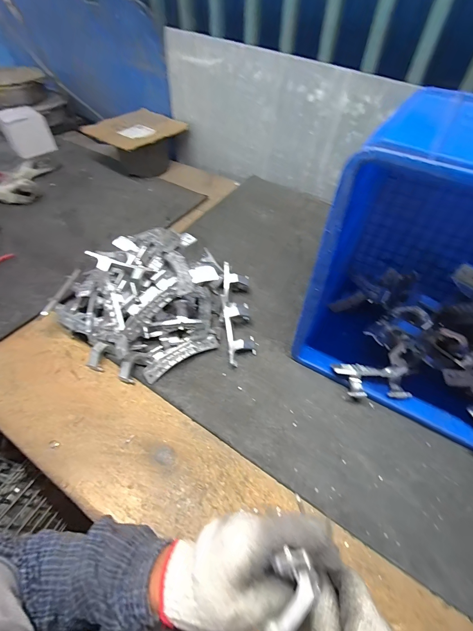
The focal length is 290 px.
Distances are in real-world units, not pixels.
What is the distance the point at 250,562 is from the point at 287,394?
330 mm

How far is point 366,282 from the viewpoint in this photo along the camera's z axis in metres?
0.59

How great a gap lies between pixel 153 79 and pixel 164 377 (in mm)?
1046

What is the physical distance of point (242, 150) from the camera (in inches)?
39.94

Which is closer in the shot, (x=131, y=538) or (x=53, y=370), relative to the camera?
(x=131, y=538)

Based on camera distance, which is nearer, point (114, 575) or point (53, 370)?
point (114, 575)

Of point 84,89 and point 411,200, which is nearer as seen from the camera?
point 411,200

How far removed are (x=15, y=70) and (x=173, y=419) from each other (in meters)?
1.42

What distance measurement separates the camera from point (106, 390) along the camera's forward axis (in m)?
0.56

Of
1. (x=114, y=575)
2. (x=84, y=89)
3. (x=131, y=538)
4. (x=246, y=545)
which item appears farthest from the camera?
(x=84, y=89)

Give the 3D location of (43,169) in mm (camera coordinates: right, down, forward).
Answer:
(-684, -516, 1042)

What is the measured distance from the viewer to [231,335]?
1.985 feet

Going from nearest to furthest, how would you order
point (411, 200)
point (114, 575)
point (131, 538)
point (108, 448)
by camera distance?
point (114, 575) < point (131, 538) < point (108, 448) < point (411, 200)

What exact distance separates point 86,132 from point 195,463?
1.06 m

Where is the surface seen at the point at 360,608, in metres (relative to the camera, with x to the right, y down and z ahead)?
(0.115, 0.271, 0.272)

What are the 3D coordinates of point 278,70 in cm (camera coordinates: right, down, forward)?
(11.5, -67.4, 81.0)

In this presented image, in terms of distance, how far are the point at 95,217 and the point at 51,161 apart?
39.8 cm

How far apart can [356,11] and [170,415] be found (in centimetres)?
101.6

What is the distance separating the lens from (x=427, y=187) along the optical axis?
52.0 centimetres

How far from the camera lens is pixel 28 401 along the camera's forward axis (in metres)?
0.54

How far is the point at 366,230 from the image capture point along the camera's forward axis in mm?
640

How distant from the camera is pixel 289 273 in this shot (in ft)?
2.56

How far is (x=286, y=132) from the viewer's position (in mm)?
902
